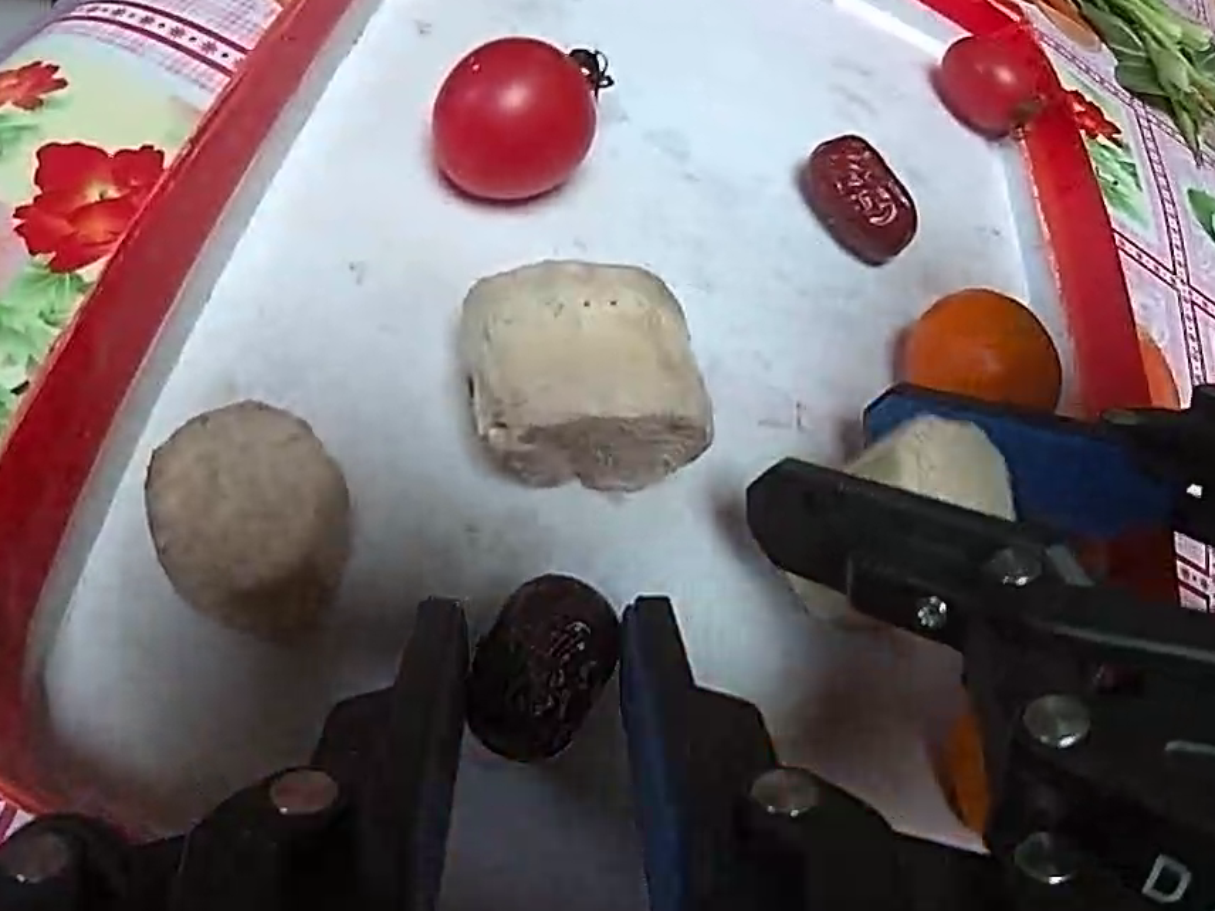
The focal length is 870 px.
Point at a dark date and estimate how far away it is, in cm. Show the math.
Position in the image: (547, 653)
Edges: (490, 748), (590, 586)
Size in pixels = sqrt((590 - 490)^2 + (748 - 586)^2) = 190 px
Physical size: about 2.7 cm
Distance from the camera = focal length * physical size / size in pixels = 870 * 2.7 / 190 = 12.4 cm
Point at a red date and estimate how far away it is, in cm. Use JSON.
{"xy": [853, 192], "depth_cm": 18.8}
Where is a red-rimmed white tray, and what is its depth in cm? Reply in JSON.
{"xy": [303, 263], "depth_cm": 15.6}
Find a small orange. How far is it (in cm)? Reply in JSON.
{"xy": [980, 346], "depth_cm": 15.9}
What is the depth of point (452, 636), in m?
0.11
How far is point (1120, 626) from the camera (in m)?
0.08
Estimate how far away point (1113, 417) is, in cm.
12.3
